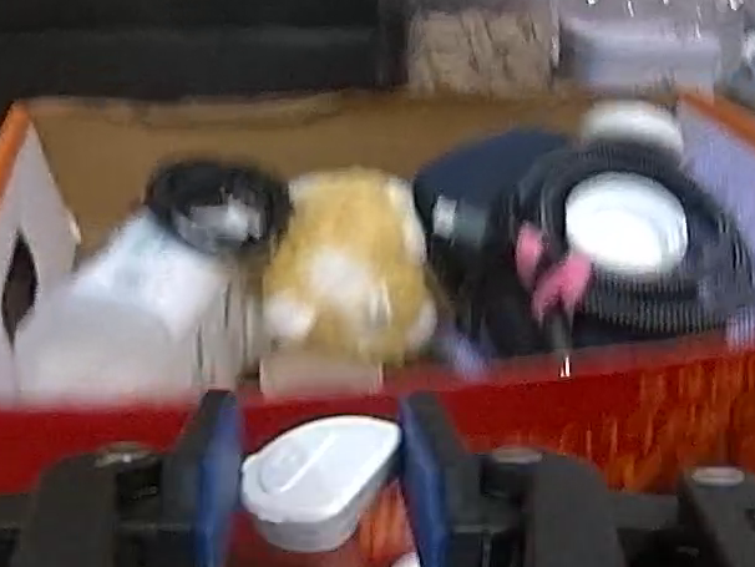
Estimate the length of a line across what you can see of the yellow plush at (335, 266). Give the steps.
Real span ≈ 5.2 cm
Edges: (267, 266), (425, 266)
Span in pixels = 425 - 267 = 158 px
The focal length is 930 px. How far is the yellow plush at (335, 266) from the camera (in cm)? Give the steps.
Distance = focal length * real span / span in pixels = 930 * 5.2 / 158 = 30.6 cm
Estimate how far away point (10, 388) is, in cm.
26.1
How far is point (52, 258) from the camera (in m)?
0.368
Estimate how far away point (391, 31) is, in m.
0.609
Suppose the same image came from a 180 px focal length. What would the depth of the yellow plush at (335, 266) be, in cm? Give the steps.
Distance = focal length * real span / span in pixels = 180 * 5.2 / 158 = 5.9 cm
